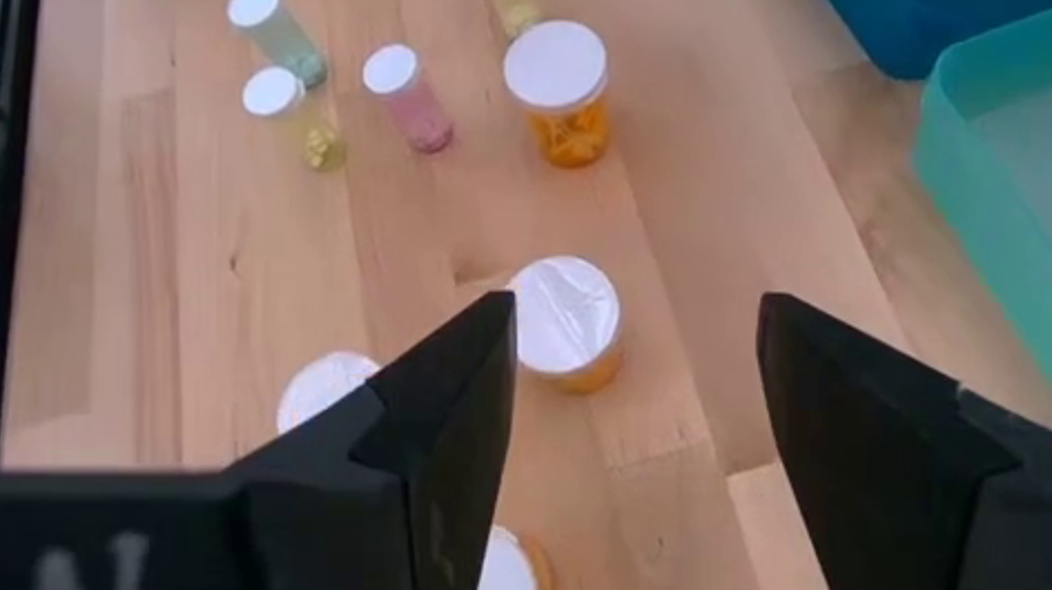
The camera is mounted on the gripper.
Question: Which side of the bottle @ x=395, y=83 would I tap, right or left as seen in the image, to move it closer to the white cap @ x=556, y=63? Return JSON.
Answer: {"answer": "left"}

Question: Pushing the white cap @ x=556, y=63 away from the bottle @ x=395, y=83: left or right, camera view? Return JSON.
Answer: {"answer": "right"}

